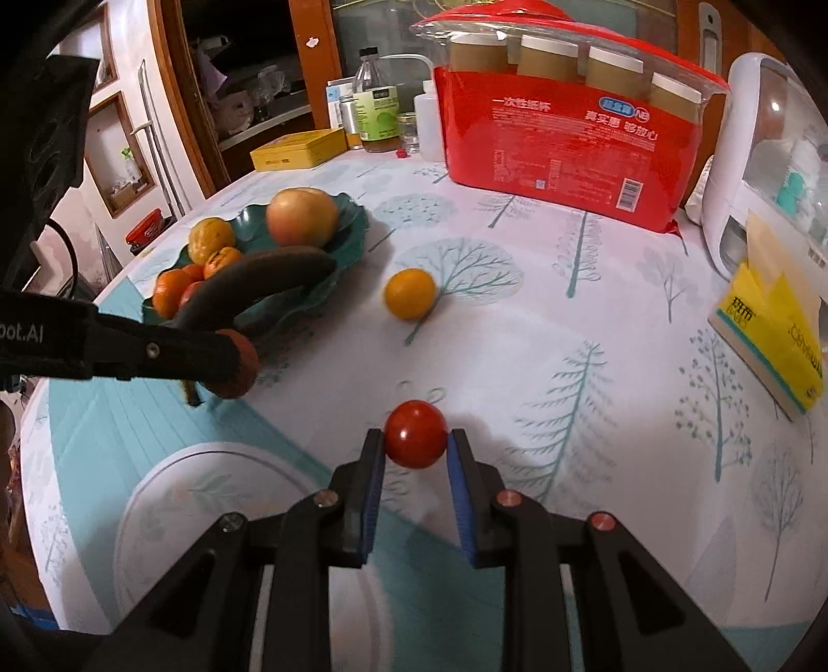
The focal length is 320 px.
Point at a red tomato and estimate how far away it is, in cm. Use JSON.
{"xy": [415, 433], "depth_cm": 11.7}
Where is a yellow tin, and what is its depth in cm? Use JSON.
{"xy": [299, 150], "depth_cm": 43.3}
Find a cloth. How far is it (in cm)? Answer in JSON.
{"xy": [483, 345], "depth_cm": 19.5}
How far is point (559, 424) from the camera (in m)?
0.16
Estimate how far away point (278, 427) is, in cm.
17.3
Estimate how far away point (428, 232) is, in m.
0.28
